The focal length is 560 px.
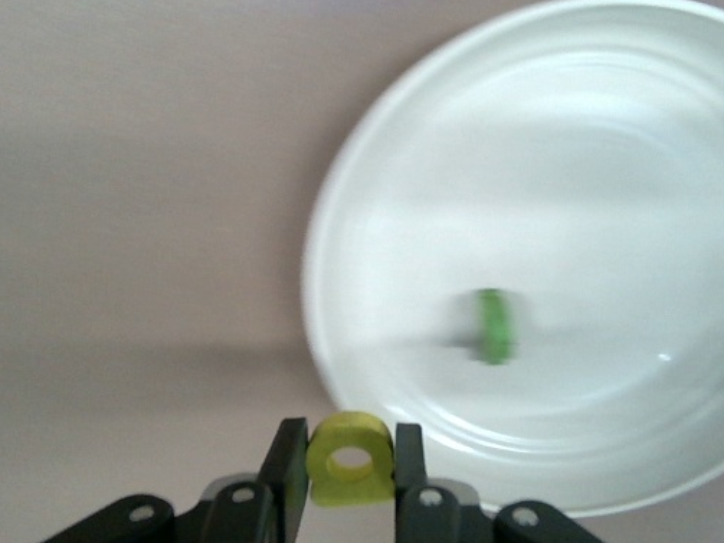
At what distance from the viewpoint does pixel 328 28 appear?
0.187m

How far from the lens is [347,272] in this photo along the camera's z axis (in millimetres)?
204

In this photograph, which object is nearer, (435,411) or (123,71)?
(123,71)

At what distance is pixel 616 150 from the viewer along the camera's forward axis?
0.628 ft

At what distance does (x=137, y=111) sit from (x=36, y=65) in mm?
37

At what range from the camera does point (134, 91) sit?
0.198 meters

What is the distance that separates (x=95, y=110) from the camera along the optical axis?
201mm

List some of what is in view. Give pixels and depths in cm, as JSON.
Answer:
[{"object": "beige plate", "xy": [402, 192], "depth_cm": 19.7}]

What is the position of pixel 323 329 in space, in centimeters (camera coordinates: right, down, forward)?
(-1.4, 2.1, 20.7)

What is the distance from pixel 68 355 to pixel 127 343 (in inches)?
1.03

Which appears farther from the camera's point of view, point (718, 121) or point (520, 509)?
point (718, 121)

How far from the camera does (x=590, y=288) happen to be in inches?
8.31

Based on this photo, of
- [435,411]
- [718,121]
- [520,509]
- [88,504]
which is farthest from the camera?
[88,504]

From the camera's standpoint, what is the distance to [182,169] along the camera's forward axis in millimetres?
208

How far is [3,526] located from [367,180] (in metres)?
0.242

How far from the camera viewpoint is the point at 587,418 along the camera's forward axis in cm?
23.0

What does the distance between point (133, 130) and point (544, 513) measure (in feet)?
0.594

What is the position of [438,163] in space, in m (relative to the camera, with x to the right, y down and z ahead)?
(0.027, -0.038, 0.194)
